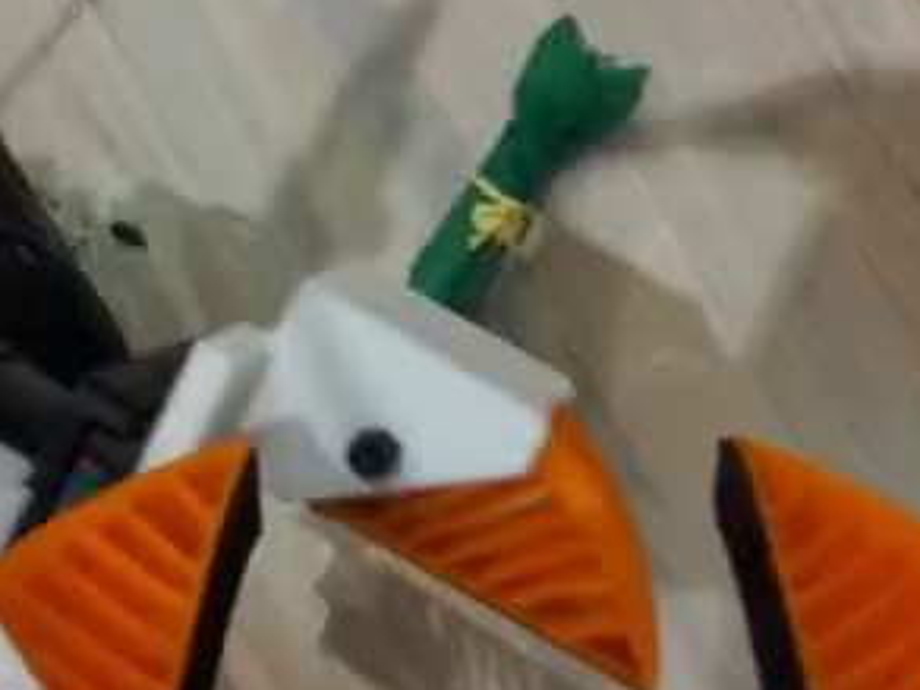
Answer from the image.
[request] How do the white holder and the green vegetable compare, which is closer to the camera?
[reply] The white holder.
[request] Measured side to side, is the white holder larger than 2.8 cm? Reply YES or NO.
[reply] YES
[request] How long is the white holder please (cm)?
[reply] Estimated 6.2 cm.
